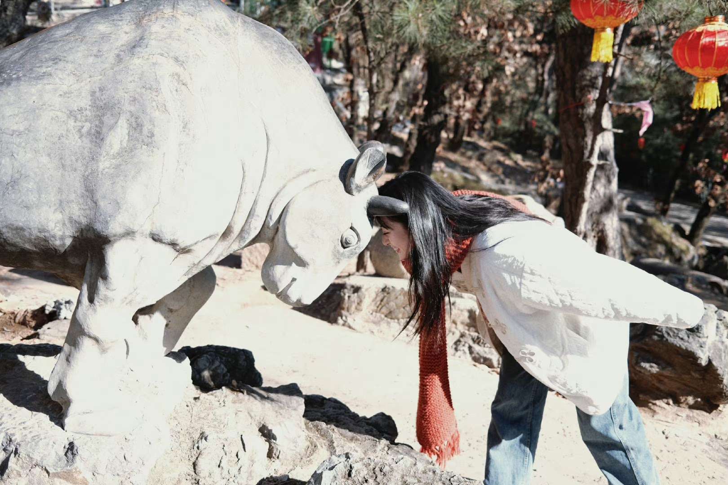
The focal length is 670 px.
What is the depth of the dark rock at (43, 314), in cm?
411.3
